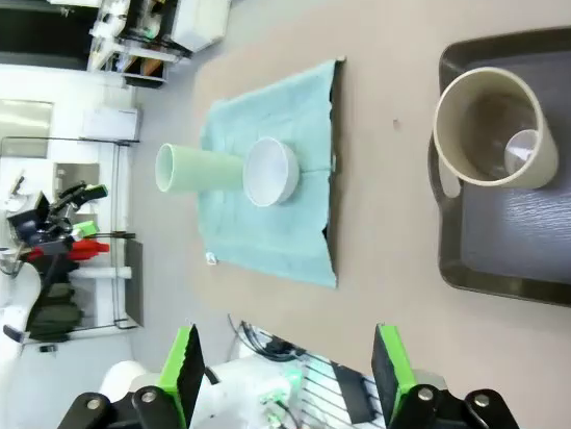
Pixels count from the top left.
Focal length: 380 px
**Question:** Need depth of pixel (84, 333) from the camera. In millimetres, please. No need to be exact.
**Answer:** Roughly 3614 millimetres.

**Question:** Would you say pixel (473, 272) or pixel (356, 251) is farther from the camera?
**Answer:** Pixel (356, 251).

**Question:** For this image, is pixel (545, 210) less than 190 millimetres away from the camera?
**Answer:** No.

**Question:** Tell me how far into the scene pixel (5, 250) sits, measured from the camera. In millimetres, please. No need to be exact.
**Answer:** Roughly 539 millimetres.

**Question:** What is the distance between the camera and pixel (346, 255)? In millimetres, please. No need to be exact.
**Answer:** Roughly 548 millimetres.

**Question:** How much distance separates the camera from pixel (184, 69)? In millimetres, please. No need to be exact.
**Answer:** Roughly 2986 millimetres.

